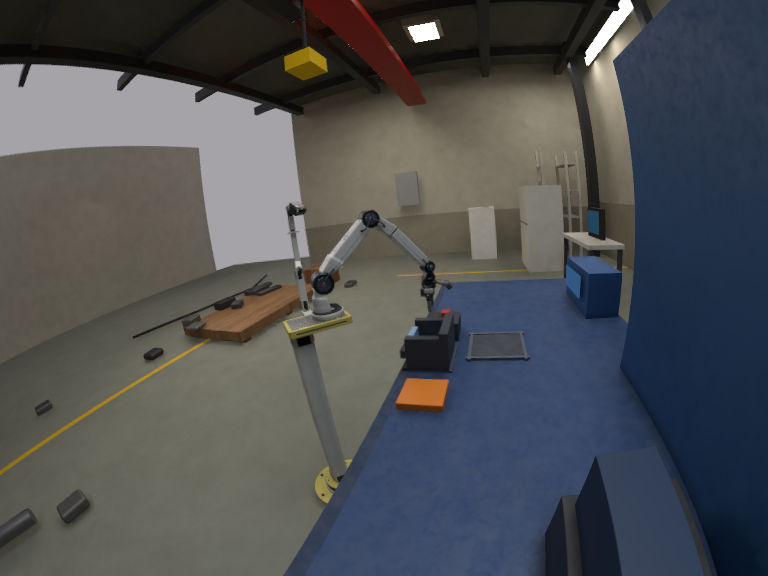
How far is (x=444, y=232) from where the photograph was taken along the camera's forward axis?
26.950 feet

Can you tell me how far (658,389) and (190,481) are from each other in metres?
2.38

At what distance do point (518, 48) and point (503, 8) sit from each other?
170.0 cm

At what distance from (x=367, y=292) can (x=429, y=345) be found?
172.79 inches

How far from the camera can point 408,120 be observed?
7.59 meters

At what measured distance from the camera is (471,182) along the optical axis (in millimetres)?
7607

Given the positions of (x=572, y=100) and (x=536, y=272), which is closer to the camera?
(x=536, y=272)

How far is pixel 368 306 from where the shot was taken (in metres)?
4.61

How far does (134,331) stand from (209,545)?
5.49 meters

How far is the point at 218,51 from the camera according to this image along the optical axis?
161.60 inches

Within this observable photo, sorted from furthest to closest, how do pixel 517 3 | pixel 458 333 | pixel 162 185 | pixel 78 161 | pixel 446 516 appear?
1. pixel 162 185
2. pixel 78 161
3. pixel 517 3
4. pixel 458 333
5. pixel 446 516

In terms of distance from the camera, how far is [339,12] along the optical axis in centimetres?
276.4

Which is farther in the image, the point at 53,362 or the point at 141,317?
the point at 141,317

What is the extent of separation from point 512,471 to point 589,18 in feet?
21.52

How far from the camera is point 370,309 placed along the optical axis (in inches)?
175.72

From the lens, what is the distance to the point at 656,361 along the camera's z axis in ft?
1.89

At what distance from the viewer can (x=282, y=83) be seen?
6.44 m

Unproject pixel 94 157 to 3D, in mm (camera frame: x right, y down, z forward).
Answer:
(-8855, -3992, 5817)

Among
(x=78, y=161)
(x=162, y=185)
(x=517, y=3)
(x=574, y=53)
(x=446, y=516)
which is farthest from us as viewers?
(x=162, y=185)

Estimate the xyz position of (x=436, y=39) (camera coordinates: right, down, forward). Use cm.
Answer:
(114.1, -540.2, 510.3)

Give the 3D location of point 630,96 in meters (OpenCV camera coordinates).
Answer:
(0.687, -0.534, 0.542)

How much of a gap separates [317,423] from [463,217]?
751.9cm

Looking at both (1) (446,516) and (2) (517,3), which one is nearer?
(1) (446,516)
